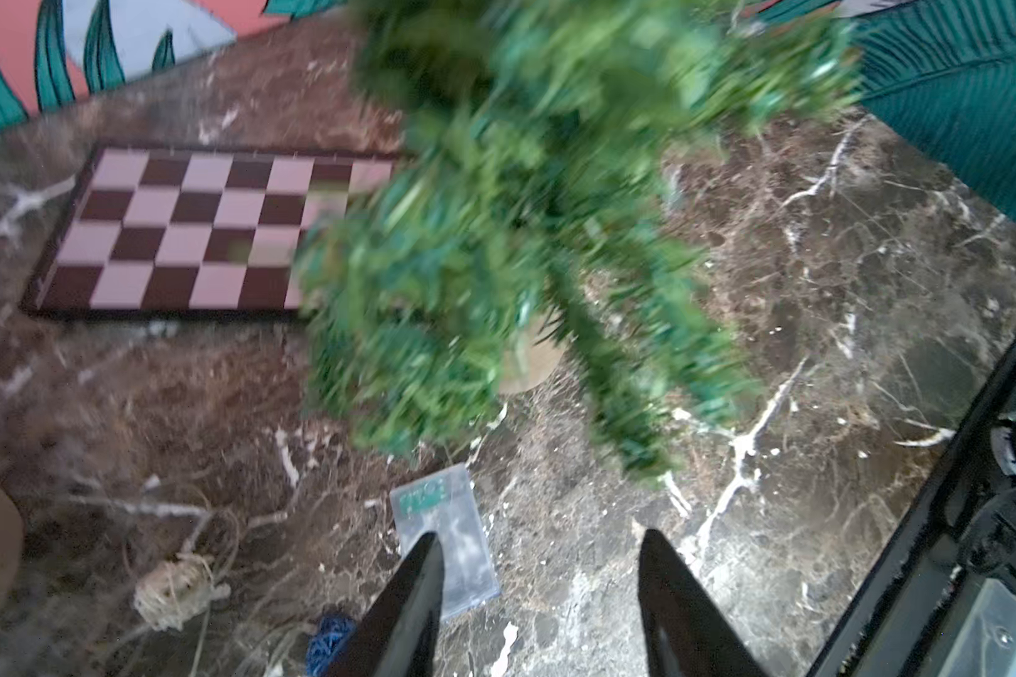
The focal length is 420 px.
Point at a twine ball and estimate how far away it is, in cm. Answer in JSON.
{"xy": [171, 587], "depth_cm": 23.8}
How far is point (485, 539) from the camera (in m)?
0.282
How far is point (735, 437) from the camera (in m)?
0.329
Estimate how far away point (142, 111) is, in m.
0.394
